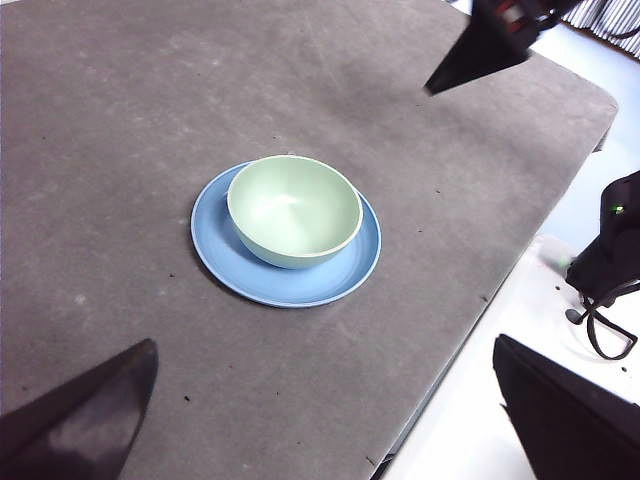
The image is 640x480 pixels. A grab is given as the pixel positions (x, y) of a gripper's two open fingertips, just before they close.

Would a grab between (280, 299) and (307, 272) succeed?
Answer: No

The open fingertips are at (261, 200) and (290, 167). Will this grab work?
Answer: No

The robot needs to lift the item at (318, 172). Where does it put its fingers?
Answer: [[239, 267], [267, 242]]

